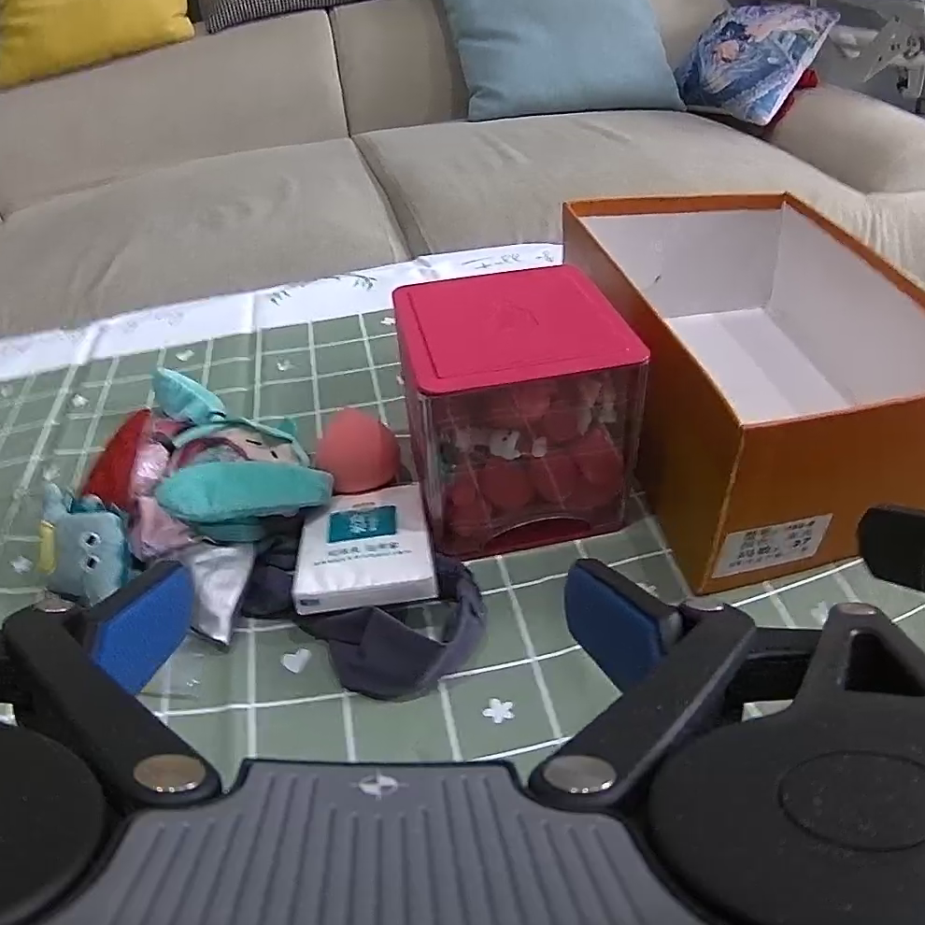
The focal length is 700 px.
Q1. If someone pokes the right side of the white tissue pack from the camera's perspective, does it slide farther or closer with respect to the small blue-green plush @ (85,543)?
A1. closer

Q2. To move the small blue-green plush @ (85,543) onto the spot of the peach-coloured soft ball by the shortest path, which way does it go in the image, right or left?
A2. right

